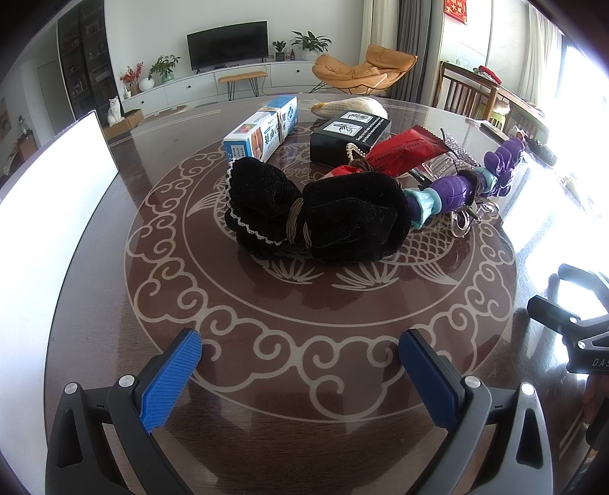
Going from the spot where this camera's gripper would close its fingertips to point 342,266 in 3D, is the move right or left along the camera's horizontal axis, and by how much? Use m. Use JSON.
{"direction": "right", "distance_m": 0.027}

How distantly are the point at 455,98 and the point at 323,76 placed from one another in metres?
1.247

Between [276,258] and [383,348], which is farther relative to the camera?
[276,258]

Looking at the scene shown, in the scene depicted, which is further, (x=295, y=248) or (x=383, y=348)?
(x=295, y=248)

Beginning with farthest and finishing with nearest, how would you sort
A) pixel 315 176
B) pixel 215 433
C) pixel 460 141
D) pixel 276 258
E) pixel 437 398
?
pixel 460 141
pixel 315 176
pixel 276 258
pixel 215 433
pixel 437 398

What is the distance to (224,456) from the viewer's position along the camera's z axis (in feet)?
0.261

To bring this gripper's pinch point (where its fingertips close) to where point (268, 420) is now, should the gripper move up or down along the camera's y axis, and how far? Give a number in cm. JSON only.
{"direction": "down", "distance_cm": 3.8}

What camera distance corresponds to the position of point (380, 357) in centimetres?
11.0

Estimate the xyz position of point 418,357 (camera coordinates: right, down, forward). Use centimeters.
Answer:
(5.2, 4.0, 8.7)

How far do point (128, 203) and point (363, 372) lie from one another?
9.93 inches

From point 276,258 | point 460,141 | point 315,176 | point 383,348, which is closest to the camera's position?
point 383,348

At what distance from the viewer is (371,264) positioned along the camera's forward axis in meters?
0.144

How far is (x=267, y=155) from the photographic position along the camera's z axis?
0.697ft

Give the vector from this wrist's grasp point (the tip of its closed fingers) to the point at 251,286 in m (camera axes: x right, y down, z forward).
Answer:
(-0.027, -0.023, 0.004)

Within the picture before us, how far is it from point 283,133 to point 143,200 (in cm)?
16.5

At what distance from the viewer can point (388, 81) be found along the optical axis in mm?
1347

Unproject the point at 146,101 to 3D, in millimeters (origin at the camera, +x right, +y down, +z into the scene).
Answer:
(-1721, -1857, 1743)

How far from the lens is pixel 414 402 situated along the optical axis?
94 millimetres

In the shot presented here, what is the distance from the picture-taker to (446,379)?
0.064 m

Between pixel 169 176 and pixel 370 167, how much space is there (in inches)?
7.91

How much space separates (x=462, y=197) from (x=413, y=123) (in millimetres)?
301

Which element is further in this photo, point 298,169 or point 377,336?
point 298,169

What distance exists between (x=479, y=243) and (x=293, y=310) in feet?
0.543

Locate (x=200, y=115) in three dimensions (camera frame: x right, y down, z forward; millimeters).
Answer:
(-180, -274, 339)

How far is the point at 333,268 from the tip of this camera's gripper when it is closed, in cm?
4.1

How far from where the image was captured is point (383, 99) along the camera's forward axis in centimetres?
40.8

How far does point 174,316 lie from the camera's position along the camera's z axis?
12.2 cm
